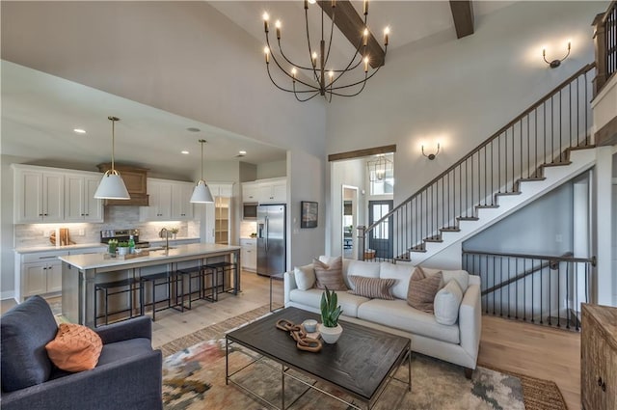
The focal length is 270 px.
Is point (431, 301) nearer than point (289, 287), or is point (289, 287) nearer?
point (431, 301)

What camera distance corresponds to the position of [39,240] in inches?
206

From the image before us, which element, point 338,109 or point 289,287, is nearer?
point 289,287

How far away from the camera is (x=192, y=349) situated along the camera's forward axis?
3043 millimetres

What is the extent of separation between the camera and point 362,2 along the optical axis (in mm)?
4172

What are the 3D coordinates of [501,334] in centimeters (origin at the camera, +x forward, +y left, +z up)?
(348, -245, -164)

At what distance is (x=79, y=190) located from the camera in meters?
5.57

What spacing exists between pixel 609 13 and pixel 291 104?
14.7 ft

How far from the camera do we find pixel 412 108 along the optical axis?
17.7 ft

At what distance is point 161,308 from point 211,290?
869mm

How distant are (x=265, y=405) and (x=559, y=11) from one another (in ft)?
21.3

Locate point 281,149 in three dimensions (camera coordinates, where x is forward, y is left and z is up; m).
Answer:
(5.44, 0.54, 1.11)

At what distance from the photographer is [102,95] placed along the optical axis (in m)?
3.03

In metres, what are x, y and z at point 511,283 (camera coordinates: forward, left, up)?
(4.75, -3.50, -1.35)

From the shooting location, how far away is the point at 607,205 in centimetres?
328

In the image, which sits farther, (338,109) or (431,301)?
(338,109)

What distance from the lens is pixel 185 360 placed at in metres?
2.83

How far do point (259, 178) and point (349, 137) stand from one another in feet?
8.76

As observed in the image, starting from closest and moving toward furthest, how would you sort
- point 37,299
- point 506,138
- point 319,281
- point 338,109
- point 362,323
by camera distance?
point 37,299 < point 362,323 < point 319,281 < point 506,138 < point 338,109

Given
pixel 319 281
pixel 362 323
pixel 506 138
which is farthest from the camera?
pixel 506 138

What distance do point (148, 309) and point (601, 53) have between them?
6906 millimetres

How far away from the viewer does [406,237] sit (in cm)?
550

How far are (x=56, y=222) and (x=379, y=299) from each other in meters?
6.02
